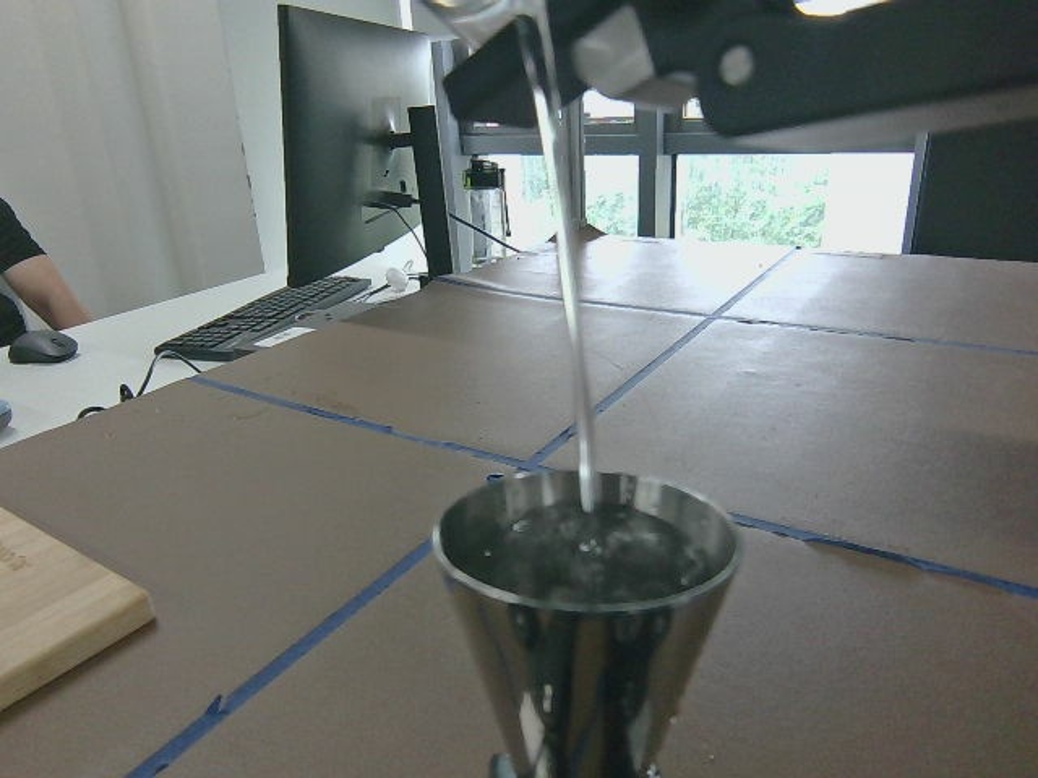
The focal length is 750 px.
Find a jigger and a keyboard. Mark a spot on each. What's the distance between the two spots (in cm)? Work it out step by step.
Jigger: at (586, 679), depth ~ 14.2 cm
Keyboard: at (221, 339), depth ~ 114.5 cm
Gap across the image ~ 48.5 cm
Depth gap = 114.5 - 14.2 = 100.3 cm
Straight-line distance = sqrt(gap across the image**2 + depth gap**2) = sqrt(48.5**2 + 100.3**2) = 111.4 cm
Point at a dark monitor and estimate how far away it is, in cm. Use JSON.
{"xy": [354, 76], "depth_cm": 98.7}
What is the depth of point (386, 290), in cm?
143.0
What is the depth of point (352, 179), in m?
1.03
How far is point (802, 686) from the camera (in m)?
0.34
